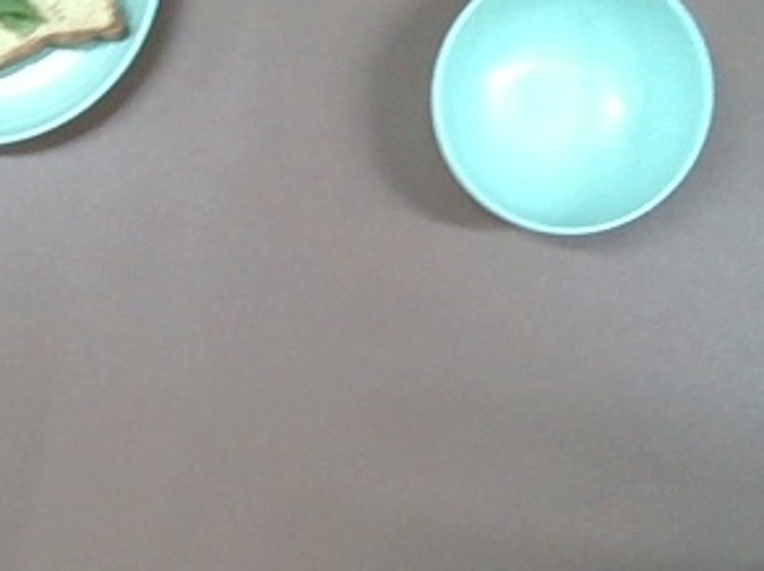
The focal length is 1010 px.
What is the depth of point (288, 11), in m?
0.554
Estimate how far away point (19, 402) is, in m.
0.572
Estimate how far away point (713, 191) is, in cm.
54.8
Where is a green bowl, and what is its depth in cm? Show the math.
Location: (574, 84)
Edges: (434, 95), (713, 95)
Span in pixels = 713 − 434 = 279 px
Real span ≈ 13.6 cm
Distance from the camera = focal length × real span / span in pixels = 1010 × 13.6 / 279 = 49.2 cm
